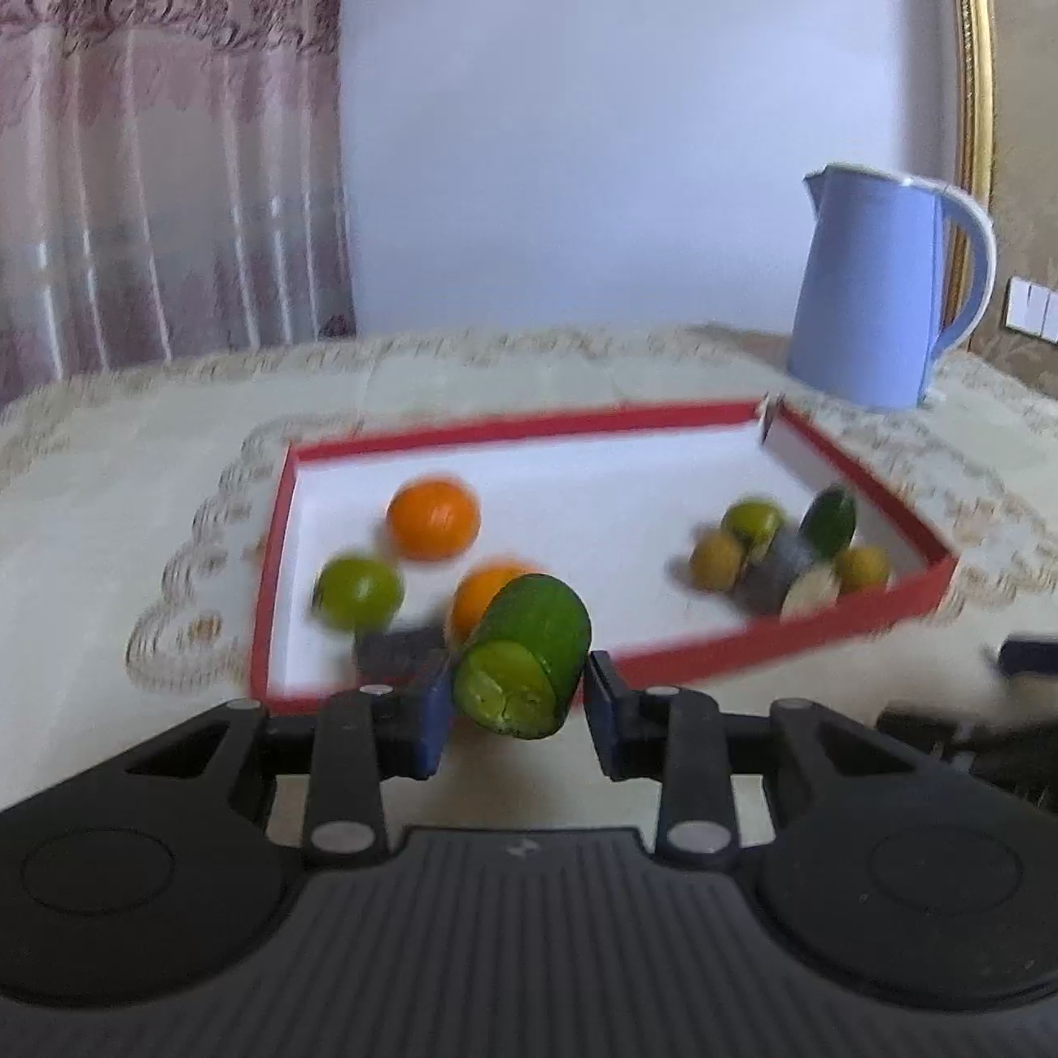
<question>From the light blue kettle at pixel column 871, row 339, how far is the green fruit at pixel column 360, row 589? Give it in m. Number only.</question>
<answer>0.495</answer>
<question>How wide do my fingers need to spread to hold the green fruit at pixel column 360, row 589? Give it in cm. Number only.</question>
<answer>3.5</answer>
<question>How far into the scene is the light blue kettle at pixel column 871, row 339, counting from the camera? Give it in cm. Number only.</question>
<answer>47.7</answer>
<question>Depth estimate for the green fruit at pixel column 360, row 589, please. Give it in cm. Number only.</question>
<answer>23.2</answer>
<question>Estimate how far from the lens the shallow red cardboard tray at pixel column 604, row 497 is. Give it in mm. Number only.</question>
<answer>340</answer>
